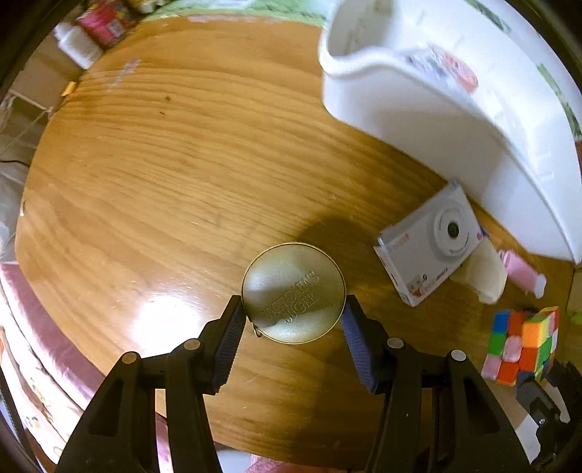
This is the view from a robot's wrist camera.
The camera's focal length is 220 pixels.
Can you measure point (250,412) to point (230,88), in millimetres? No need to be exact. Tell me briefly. Around 272 millimetres, point to point.
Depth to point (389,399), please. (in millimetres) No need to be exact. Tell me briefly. Looks like 49 millimetres.
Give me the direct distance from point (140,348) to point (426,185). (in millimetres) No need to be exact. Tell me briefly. Roughly 275 millimetres.
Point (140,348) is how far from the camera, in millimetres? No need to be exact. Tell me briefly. I'd say 147 millimetres.
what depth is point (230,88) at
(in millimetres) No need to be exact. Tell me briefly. Roughly 146 millimetres.
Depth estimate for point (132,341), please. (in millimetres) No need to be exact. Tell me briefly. Point (132,341) sits about 147 millimetres away.
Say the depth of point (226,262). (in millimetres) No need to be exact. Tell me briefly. About 147 millimetres from the camera.
